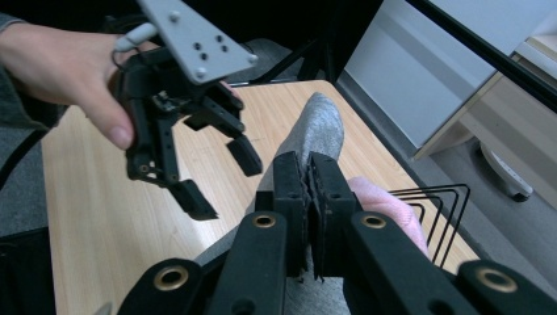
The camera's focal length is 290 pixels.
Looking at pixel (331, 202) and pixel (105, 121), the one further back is pixel (105, 121).
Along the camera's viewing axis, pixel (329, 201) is 7.5 cm out.
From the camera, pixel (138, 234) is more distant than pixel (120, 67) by 16.2 cm.
